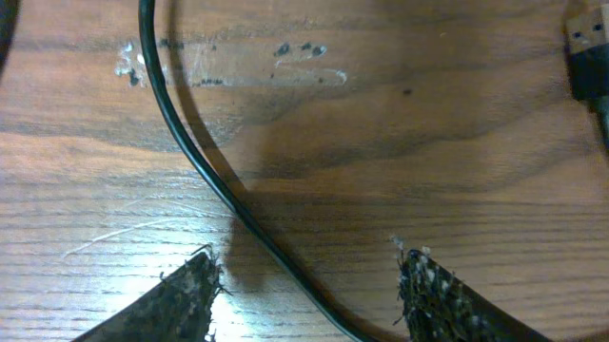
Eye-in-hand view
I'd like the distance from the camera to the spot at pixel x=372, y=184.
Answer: 11.4 cm
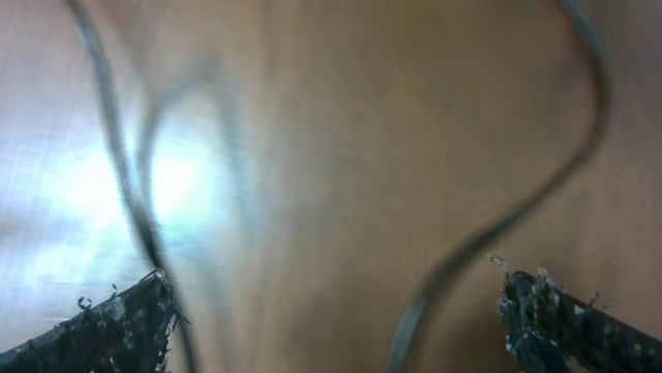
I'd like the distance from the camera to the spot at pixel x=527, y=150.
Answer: 20.0 cm
